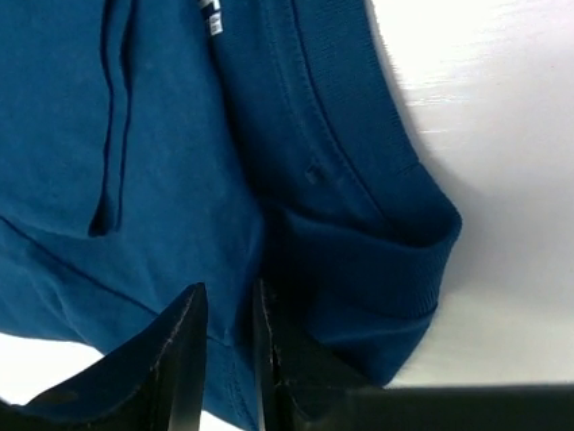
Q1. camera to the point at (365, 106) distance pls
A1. 14 cm

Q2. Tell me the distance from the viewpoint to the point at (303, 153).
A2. 15 cm

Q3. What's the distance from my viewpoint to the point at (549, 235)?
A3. 13 cm

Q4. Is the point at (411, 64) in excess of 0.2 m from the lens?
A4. no

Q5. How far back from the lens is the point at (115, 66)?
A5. 16 cm

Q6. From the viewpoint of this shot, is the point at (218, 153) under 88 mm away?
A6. no

